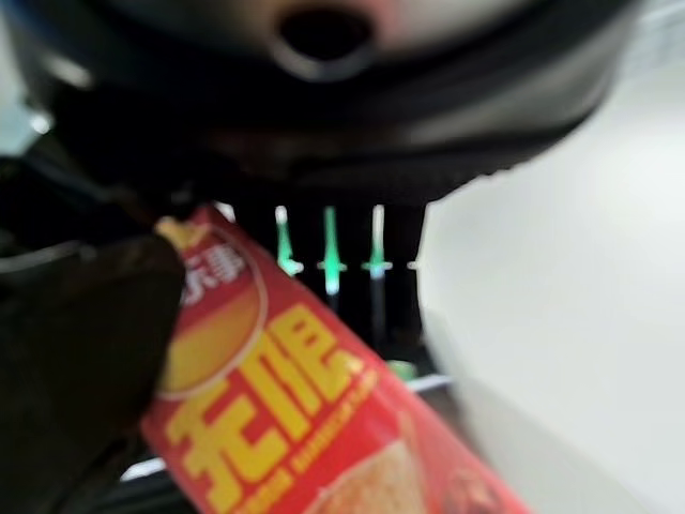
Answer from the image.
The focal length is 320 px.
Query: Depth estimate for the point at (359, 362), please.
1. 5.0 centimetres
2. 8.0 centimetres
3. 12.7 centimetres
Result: 2. 8.0 centimetres
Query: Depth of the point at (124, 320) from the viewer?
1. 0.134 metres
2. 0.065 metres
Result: 2. 0.065 metres
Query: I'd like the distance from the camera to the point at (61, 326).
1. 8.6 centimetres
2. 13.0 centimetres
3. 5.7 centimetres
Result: 3. 5.7 centimetres
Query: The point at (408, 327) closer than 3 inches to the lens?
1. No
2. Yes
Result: 1. No
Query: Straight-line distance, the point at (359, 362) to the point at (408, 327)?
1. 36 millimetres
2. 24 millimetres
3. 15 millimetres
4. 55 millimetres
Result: 1. 36 millimetres
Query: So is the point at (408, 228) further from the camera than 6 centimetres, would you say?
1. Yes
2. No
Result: 1. Yes
